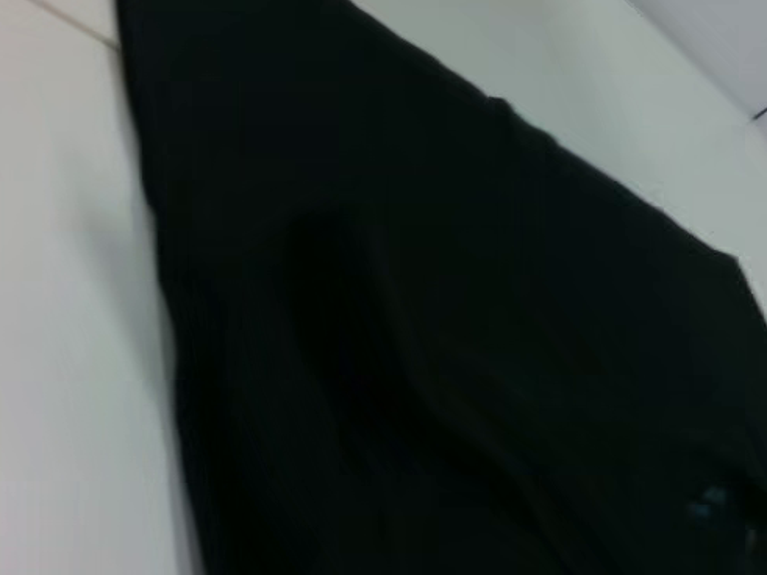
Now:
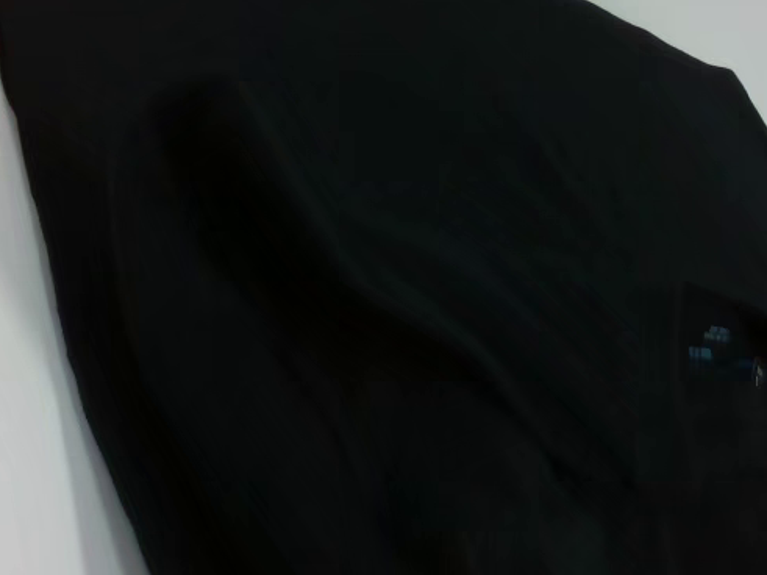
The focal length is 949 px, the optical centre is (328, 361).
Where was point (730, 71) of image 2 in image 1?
[735, 257]
